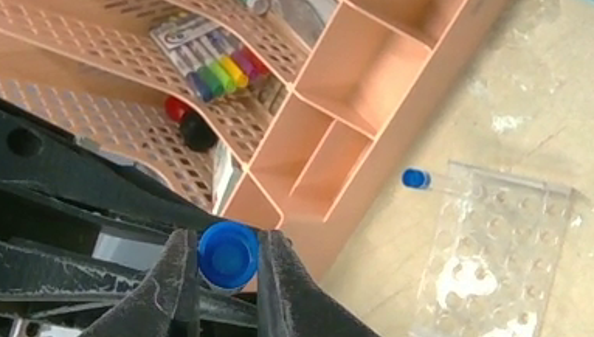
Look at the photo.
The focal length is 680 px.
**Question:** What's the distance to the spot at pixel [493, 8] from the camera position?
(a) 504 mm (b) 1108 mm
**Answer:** a

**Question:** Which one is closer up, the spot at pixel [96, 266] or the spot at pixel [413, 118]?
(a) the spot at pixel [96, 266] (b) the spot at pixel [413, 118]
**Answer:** a

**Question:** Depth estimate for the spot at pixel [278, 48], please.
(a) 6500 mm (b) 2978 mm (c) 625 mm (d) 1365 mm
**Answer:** c

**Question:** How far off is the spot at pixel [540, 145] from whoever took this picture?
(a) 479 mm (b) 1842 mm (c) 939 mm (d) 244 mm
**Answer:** a

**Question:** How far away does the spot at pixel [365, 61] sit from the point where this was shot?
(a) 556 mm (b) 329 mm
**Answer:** a

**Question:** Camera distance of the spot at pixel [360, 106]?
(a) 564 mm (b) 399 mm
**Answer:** a

